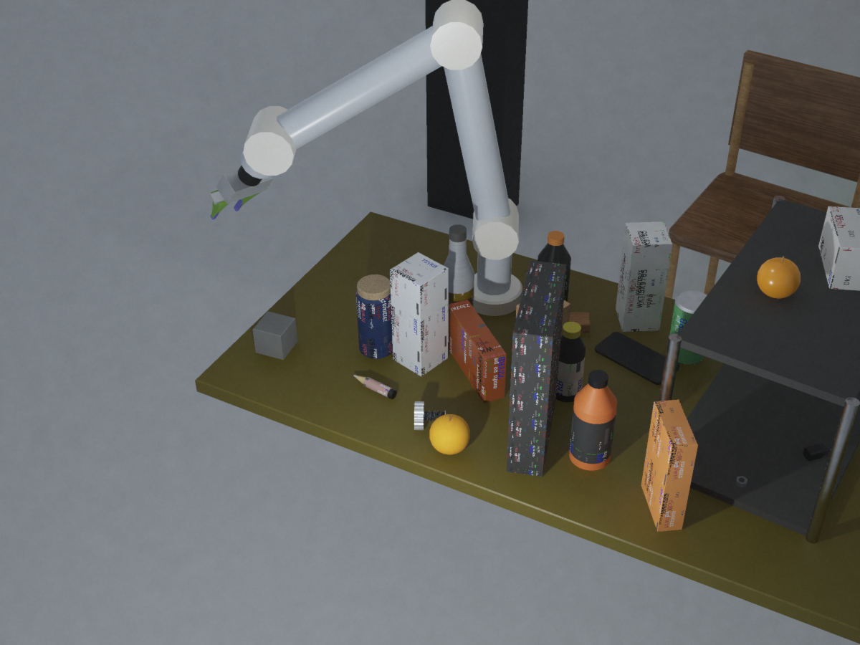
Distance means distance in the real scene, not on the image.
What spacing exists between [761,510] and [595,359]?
430 millimetres

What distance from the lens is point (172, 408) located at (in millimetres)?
3327

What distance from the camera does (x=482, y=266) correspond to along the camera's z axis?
212.0cm

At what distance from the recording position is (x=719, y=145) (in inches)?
177.05

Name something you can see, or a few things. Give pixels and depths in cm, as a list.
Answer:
- marker (377, 386): 197.8 cm
- block (275, 335): 202.9 cm

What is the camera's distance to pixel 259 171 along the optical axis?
190.6 cm

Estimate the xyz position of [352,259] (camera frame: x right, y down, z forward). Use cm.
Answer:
(-15.5, -12.8, 230.6)

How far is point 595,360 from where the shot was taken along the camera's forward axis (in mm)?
2052

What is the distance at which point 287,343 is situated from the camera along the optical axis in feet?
6.747

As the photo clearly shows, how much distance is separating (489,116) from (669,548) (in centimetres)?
76.6

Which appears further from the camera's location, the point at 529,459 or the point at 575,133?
the point at 575,133

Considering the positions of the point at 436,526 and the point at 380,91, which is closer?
the point at 380,91

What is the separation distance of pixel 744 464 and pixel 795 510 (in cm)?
11.3

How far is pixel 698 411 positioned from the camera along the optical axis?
1.925m

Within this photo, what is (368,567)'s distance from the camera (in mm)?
2864

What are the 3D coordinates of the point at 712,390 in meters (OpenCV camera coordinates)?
(0.486, 0.116, 1.967)

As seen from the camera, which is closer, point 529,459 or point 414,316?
point 529,459

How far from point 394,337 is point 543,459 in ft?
1.235
